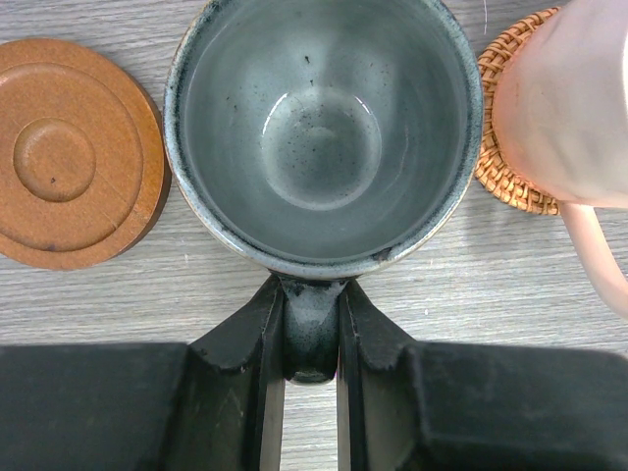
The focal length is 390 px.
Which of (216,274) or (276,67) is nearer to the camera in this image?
(276,67)

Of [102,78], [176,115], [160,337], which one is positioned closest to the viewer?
[176,115]

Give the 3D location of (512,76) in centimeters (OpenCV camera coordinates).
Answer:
(8.2, -6.6, 15.7)

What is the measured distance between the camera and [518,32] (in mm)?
180

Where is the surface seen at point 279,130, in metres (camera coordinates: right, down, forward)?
(-0.012, -0.036, 0.130)

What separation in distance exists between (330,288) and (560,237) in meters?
0.15

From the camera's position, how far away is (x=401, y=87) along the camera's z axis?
0.384 ft

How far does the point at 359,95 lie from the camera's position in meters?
0.13

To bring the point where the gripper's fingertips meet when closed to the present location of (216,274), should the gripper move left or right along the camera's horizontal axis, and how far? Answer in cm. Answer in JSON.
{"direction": "left", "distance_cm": 4.9}

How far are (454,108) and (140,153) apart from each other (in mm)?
146

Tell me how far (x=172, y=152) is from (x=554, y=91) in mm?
123

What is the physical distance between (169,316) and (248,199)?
112mm

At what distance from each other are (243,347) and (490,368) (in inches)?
2.12

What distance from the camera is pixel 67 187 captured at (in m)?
0.19

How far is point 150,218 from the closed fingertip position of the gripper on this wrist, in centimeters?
9.0

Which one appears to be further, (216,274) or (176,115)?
(216,274)

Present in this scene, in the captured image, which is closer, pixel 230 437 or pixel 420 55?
pixel 230 437

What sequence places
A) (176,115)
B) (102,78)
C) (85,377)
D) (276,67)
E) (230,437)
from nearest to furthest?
(85,377) → (230,437) → (176,115) → (276,67) → (102,78)

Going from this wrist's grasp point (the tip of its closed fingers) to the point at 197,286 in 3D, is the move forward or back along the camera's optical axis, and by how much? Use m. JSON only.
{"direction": "forward", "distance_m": 0.052}

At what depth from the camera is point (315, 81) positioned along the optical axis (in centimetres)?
12.5

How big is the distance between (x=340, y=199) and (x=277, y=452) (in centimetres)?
8.0

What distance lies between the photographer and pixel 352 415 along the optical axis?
66 millimetres

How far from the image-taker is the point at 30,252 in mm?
188

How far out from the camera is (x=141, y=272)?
0.20 m

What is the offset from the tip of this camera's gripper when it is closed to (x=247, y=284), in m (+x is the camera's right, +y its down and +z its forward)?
(-0.033, 0.008, 0.052)

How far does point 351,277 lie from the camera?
0.10 metres

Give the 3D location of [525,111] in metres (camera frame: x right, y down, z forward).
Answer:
(0.081, -0.048, 0.146)
